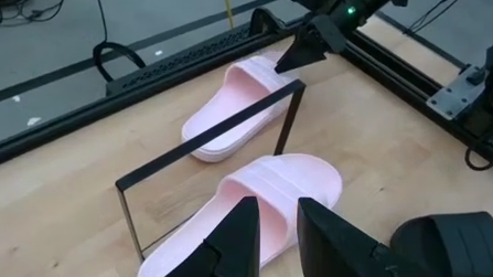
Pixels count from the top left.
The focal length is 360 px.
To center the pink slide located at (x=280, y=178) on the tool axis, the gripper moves 1 inch right and 4 inches down.
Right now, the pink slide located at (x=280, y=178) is 10 inches from the gripper tips.
